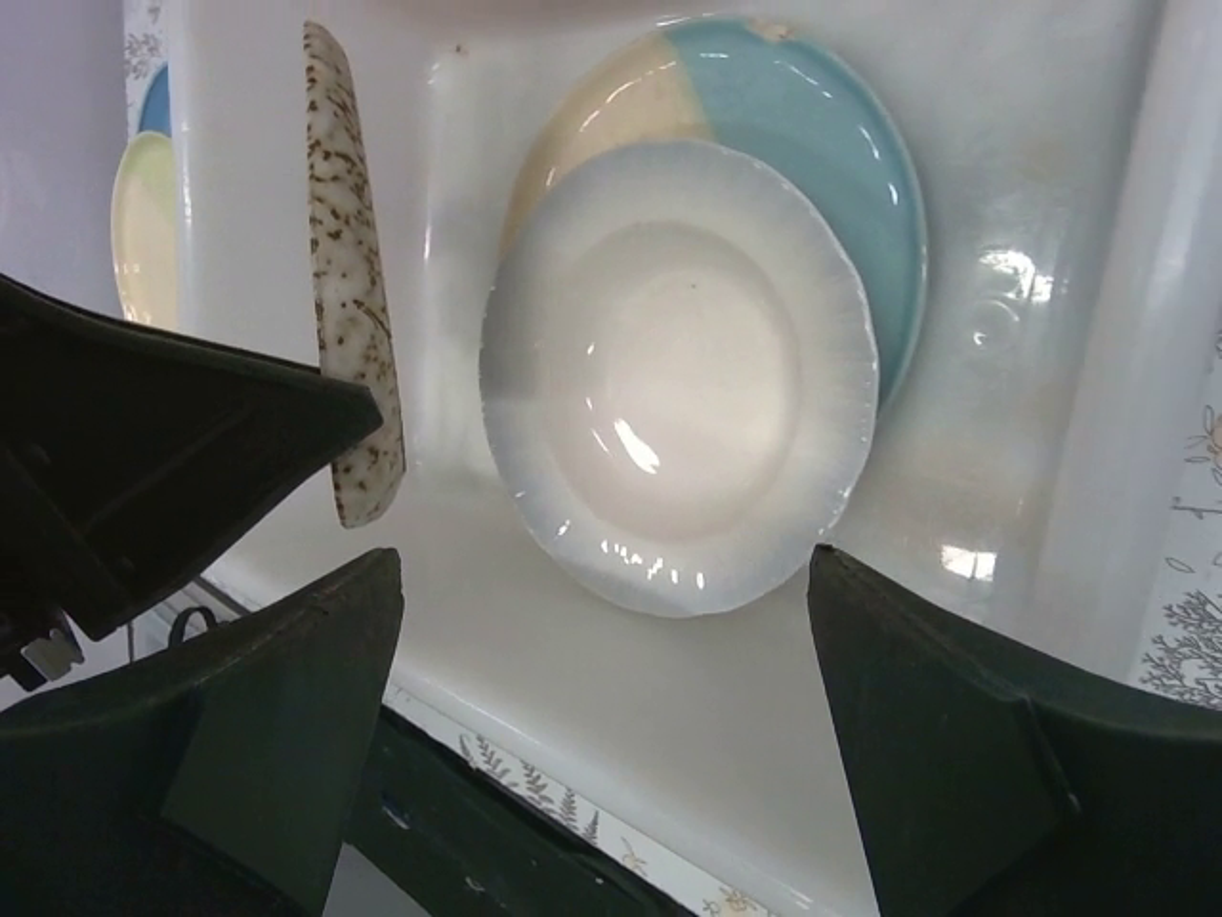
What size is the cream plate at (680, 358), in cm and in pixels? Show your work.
Physical size ≈ 17.7 cm
Edge pixels: (679, 142), (679, 616)
Apparent size = 616 − 142 = 474 px
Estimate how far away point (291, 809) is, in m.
0.097
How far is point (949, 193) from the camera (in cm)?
26.1
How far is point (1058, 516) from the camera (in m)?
0.254
